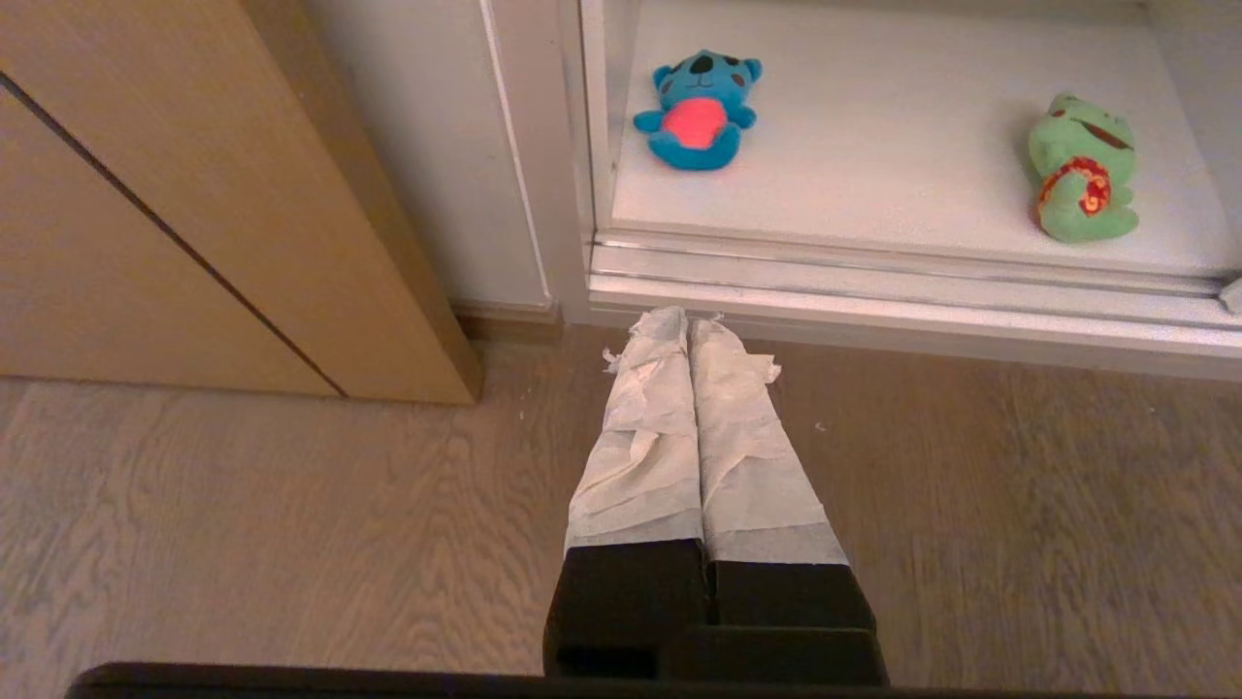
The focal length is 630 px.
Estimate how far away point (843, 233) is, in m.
0.754
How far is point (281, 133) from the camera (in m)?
0.351
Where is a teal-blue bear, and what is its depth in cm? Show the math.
Location: (697, 111)
Endpoints: (685, 167), (707, 50)
Span in pixels = √((707 - 685)² + (167 - 50)²) = 119 px
Actual span ≈ 15.2 cm
Distance = focal length × actual span / span in pixels = 630 × 15.2 / 119 = 80.5 cm
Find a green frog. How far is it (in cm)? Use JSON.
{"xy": [1079, 166], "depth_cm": 70.8}
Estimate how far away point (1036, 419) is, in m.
0.740
